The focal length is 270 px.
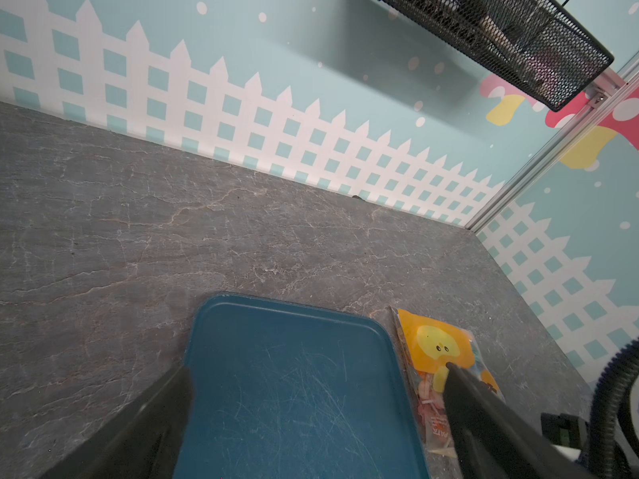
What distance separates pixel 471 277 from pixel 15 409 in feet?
2.415

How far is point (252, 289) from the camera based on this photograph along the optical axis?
36.1cm

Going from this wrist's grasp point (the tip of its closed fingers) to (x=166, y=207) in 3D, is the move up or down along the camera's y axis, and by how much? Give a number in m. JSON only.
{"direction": "up", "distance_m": 0.091}

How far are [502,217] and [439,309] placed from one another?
1.571ft

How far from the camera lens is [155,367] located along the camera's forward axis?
0.257 meters

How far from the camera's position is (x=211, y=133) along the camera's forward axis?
0.513m

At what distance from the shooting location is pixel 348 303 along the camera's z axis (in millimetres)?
423

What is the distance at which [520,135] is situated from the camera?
2.222 feet

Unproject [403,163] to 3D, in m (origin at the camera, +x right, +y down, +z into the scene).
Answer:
(0.207, -0.178, 0.661)

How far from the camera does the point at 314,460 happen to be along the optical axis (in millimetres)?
259

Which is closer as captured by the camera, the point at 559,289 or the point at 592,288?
the point at 592,288

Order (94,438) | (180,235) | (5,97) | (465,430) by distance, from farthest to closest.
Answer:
(5,97) > (180,235) > (465,430) > (94,438)

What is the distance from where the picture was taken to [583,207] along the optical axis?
0.649m

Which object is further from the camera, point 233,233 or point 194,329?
point 233,233

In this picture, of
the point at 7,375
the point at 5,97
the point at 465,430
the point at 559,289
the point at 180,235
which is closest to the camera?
the point at 465,430

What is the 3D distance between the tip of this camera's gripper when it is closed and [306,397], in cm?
22.7

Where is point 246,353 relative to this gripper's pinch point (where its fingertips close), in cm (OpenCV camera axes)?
(-7.9, 6.9, 20.0)

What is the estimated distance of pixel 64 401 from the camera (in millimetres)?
217

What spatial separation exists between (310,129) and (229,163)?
0.179 metres

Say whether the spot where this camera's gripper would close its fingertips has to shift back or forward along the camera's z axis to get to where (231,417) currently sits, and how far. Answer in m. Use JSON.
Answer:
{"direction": "forward", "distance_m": 0.156}

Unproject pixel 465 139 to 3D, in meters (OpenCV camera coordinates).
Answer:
(0.355, -0.229, 0.652)

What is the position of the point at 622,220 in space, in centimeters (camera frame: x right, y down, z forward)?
(65.7, -4.0, 59.0)

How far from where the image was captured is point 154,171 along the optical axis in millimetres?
418

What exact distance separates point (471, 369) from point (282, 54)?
56.9 centimetres

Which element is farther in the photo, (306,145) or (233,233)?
(306,145)

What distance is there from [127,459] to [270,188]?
1.573 feet

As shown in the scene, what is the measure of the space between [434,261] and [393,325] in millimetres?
249
